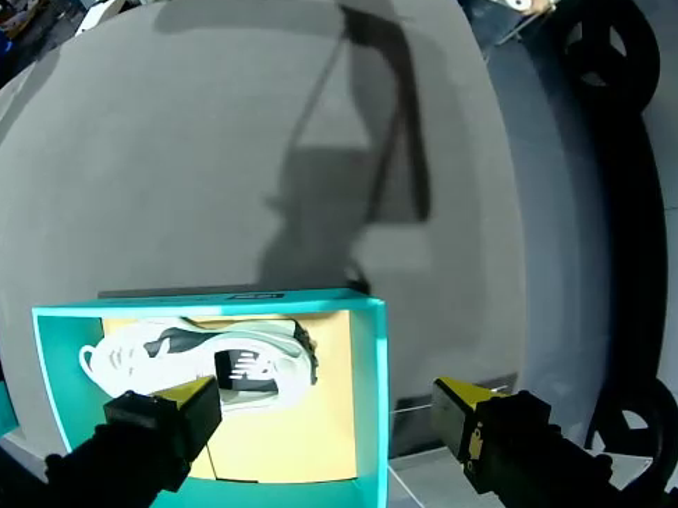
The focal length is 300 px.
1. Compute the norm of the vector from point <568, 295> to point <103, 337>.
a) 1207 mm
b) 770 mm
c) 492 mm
b
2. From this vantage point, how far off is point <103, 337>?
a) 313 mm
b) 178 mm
a
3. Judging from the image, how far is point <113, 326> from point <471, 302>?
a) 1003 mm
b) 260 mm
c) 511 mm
c
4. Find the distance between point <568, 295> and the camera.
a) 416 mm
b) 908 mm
a
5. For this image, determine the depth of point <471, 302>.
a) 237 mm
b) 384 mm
b
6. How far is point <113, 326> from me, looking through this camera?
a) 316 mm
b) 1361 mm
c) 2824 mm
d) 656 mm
a
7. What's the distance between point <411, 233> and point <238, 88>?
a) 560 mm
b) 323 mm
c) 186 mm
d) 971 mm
b
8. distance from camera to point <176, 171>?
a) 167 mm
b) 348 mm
b
